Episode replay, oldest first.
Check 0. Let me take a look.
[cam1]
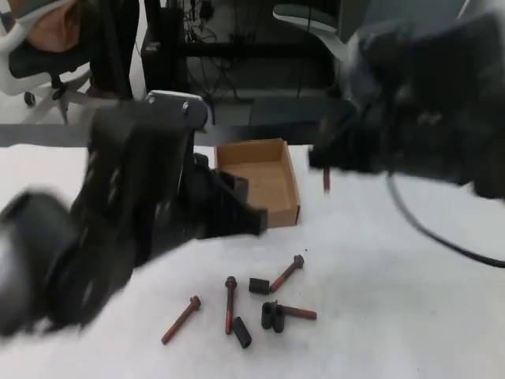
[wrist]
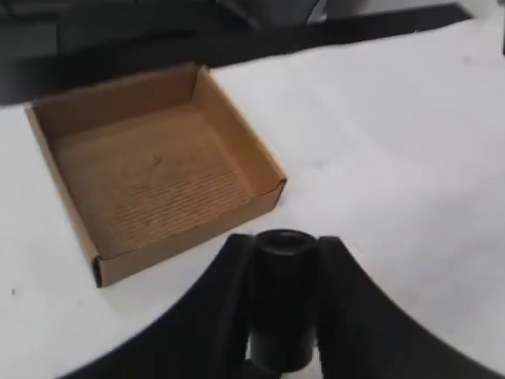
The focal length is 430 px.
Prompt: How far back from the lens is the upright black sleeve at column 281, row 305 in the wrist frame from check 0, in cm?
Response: Approximately 10.7 centimetres

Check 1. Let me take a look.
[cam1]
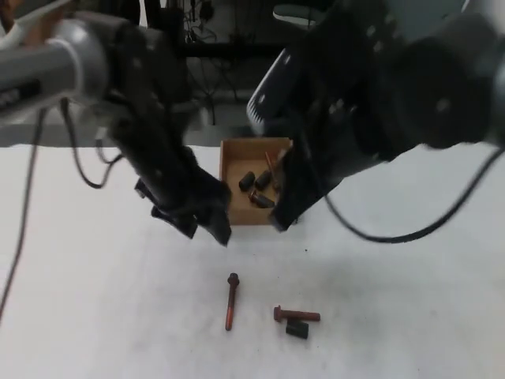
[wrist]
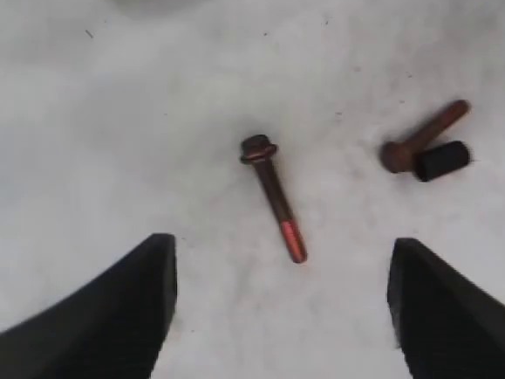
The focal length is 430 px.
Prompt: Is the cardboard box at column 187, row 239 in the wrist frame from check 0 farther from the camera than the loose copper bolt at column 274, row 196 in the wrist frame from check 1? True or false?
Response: True

